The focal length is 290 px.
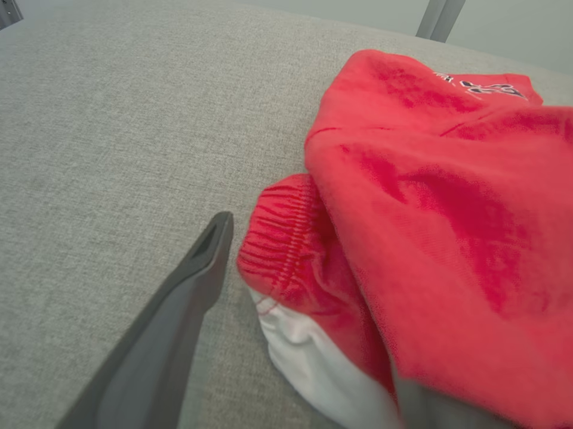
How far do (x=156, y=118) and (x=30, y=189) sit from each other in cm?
7.5

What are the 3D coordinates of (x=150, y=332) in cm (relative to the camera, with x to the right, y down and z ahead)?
(-3.0, 2.6, 6.4)

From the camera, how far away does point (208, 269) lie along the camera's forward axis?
0.263ft

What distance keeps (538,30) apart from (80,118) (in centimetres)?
81.5

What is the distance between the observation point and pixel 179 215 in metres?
0.14

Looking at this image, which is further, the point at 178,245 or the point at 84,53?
the point at 84,53

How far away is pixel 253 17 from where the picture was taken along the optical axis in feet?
0.96

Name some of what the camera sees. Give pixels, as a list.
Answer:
- shorts [468, 208]

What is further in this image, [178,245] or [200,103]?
[200,103]

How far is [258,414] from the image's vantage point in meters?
0.10

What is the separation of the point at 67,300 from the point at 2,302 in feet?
0.08

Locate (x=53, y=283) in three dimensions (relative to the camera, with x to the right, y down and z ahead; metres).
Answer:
(-0.095, 0.028, 0.116)

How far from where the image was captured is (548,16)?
53.9cm

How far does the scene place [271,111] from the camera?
0.19 metres

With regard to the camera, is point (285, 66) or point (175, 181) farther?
point (285, 66)

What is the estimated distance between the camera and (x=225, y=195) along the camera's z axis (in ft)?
0.48

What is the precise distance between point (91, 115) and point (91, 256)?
0.326 feet

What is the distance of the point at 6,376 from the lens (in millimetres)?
98
